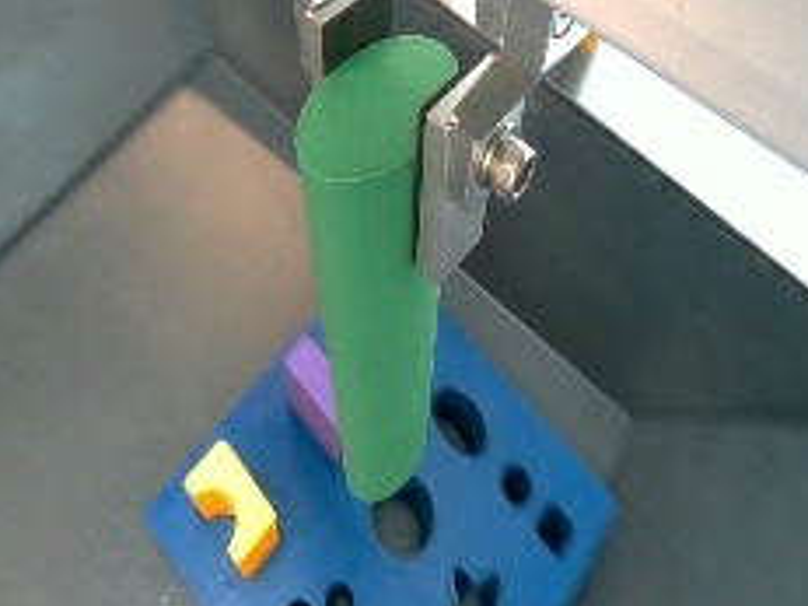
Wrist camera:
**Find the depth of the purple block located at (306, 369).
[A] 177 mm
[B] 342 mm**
B

